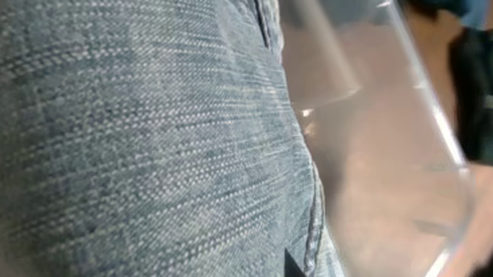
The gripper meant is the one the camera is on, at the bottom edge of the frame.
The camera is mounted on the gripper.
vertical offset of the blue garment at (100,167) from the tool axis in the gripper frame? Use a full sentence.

For the arm to point straight at the blue garment at (100,167), its up/down shift in the gripper's own frame is 3.7 centimeters up.

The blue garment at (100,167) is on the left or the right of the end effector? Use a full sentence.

Relative to the gripper, the blue garment at (100,167) is on the left.

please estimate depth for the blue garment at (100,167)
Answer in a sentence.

The distance from the camera to the blue garment at (100,167) comes out to 6.4 centimeters.

